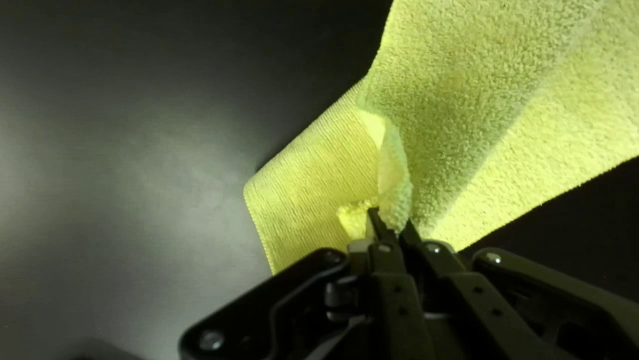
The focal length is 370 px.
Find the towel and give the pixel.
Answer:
[465,85]

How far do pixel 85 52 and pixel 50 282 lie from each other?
0.210 m

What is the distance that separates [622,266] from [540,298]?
227mm

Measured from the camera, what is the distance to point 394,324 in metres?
0.083

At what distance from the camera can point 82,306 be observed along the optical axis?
0.332 m

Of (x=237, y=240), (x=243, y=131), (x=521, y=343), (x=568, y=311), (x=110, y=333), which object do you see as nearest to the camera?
(x=521, y=343)

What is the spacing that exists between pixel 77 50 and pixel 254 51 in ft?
0.389

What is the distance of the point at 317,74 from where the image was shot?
236mm

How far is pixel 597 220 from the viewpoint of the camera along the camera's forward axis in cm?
25.7

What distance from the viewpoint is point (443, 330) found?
0.091 meters

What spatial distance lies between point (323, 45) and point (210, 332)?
0.188 m

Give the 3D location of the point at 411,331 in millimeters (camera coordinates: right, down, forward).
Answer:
(20, 33, 80)

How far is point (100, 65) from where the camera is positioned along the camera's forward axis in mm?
244

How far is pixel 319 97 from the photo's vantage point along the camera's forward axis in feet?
0.796

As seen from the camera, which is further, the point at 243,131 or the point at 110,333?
the point at 110,333

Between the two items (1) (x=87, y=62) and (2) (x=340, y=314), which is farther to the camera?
(1) (x=87, y=62)

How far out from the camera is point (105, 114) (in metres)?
0.257

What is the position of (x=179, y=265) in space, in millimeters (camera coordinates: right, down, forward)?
(-118, 70, 305)
